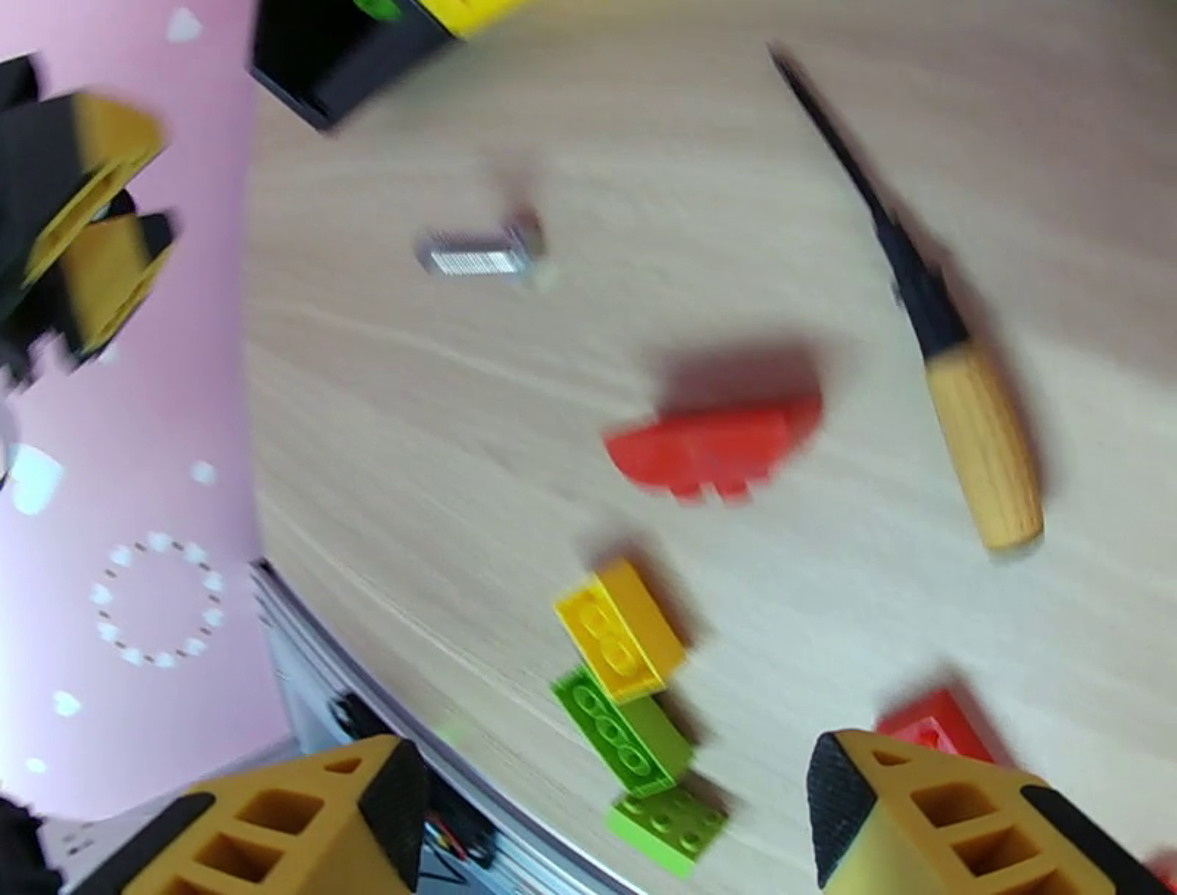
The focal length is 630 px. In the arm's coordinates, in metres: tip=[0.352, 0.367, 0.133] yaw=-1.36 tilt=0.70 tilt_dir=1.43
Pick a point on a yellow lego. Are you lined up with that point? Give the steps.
Yellow lego: pixel (623, 635)
Spot straight below the gripper: (857, 541)
Offset right in the image ≈ -0.079 m
Offset up in the image ≈ -0.051 m
Image right, in the arm's axes = (cos(yaw), sin(yaw)) = (cos(-1.36), sin(-1.36)) = (0.209, -0.978)
Image up, in the arm's axes = (-sin(yaw), cos(yaw)) = (0.978, 0.209)
Move = offset right * image right + offset up * image up = -0.079 * (0.209, -0.978) + (-0.051) * (0.978, 0.209) = (-0.066, 0.067) m
Target = tip + move = (0.352, 0.367) + (-0.066, 0.067) = (0.286, 0.434) m
Length of the move = sqrt((-0.066)^2 + 0.067^2) = 0.094 m
Lined up (within 0.02 m)? 0.094 >= 0.02, so no
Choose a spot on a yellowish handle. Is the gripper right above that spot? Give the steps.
Yellowish handle: pixel (979, 421)
Spot straight below the gripper: (857, 541)
Offset right in the image ≈ 0.036 m
Offset up in the image ≈ 0.045 m
Image right, in the arm's axes = (cos(yaw), sin(yaw)) = (cos(-1.36), sin(-1.36)) = (0.209, -0.978)
Image up, in the arm's axes = (-sin(yaw), cos(yaw)) = (0.978, 0.209)
Move = offset right * image right + offset up * image up = 0.036 * (0.209, -0.978) + 0.045 * (0.978, 0.209) = (0.052, -0.026) m
Target = tip + move = (0.352, 0.367) + (0.052, -0.026) = (0.404, 0.341) m
Length of the move = sqrt(0.052^2 + (-0.026)^2) = 0.058 m
Lined up (within 0.02 m)? 0.058 >= 0.02, so no
